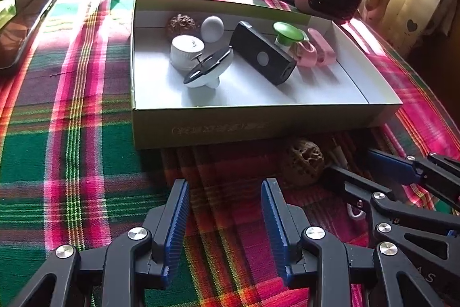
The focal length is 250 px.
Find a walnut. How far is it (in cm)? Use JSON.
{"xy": [302, 158], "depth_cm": 14.2}
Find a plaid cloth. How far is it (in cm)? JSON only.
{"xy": [24, 165], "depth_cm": 11.7}
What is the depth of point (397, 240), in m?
0.084
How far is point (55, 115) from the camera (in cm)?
14.5
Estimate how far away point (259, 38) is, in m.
0.212
